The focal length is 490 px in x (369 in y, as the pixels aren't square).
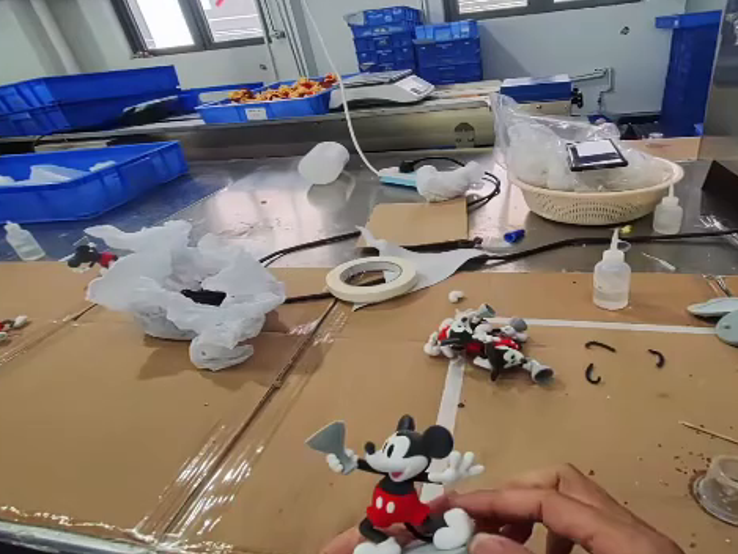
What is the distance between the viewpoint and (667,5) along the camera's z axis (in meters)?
2.475

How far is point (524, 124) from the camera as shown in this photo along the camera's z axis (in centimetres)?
73.7

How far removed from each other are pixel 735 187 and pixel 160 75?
2.015m

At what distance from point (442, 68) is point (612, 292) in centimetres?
256.1

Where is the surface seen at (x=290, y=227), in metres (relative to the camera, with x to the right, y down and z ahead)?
(-0.139, -0.119, 0.878)

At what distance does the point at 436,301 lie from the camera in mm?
580

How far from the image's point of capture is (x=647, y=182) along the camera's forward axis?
2.138 ft

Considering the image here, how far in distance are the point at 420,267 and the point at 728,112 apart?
563 millimetres

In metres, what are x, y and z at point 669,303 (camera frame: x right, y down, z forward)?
(0.319, 0.036, 0.511)

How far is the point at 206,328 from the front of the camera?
1.653 feet

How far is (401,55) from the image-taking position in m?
2.590

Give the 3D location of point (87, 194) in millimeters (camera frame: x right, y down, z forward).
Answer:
(-585, -234, 1047)

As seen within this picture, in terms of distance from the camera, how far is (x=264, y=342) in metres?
0.554

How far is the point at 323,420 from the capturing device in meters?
0.448

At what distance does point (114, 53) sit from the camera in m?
3.630

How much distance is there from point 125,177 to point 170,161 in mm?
166
